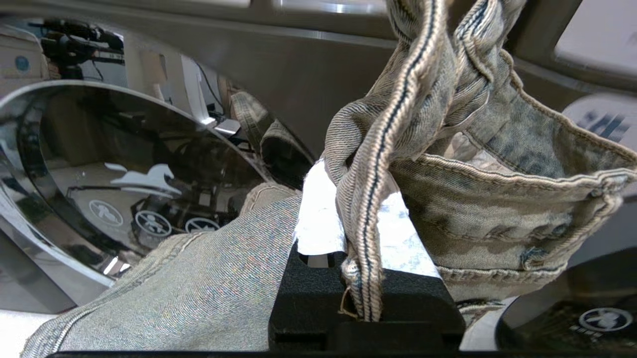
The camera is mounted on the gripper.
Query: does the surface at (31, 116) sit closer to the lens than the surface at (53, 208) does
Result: yes
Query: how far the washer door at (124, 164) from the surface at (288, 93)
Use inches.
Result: 9.9 inches
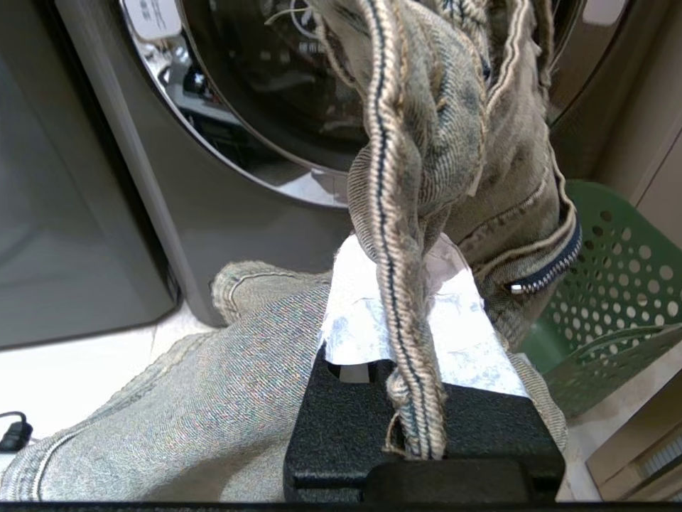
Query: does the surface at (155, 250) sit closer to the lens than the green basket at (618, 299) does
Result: no
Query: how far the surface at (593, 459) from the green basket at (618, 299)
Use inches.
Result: 9.4 inches
